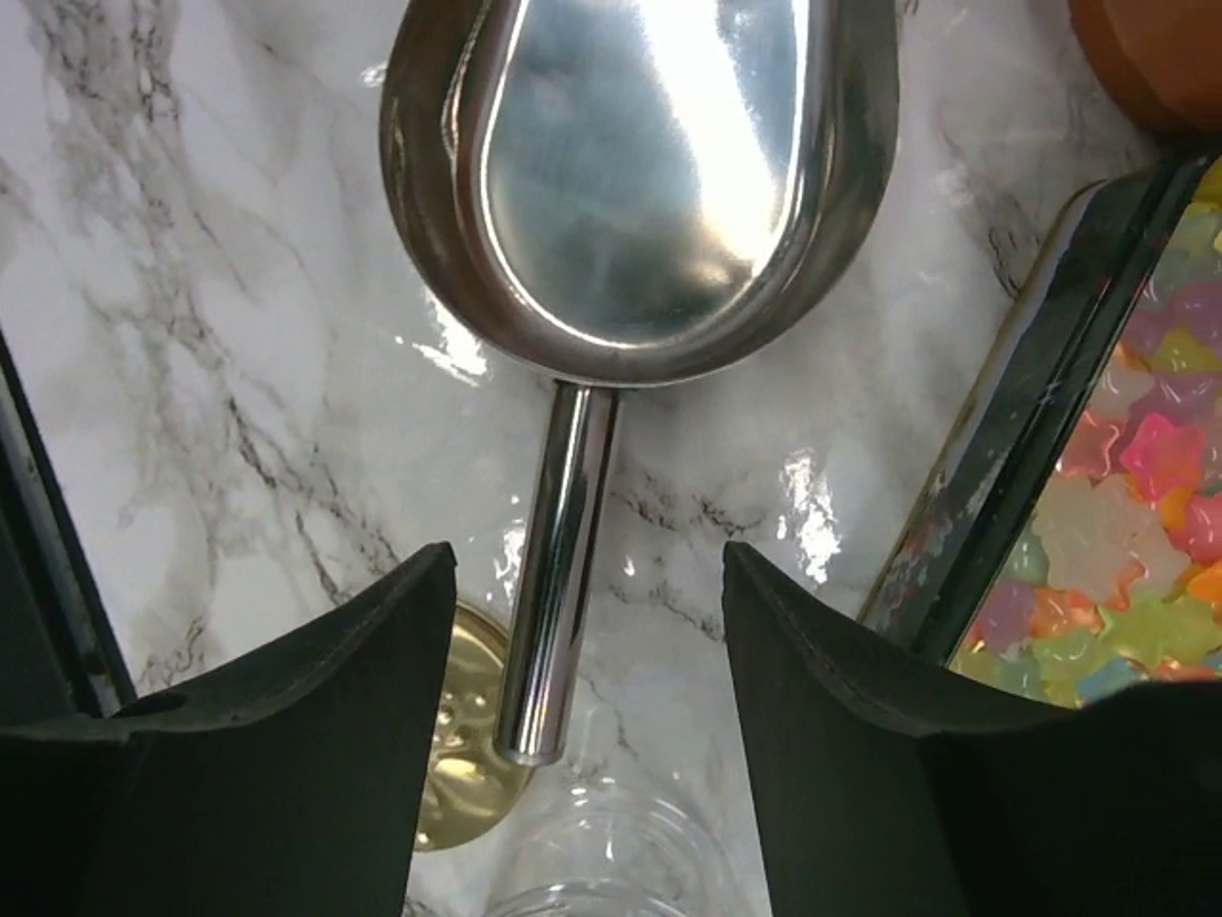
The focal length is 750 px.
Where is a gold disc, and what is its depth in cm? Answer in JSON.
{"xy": [472, 788], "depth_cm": 23.1}
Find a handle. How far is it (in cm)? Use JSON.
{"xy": [579, 447], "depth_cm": 17.8}
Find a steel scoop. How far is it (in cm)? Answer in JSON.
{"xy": [634, 182], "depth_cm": 20.8}
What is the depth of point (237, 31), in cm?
21.1
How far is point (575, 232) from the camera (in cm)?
21.2
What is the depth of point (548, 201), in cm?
21.1
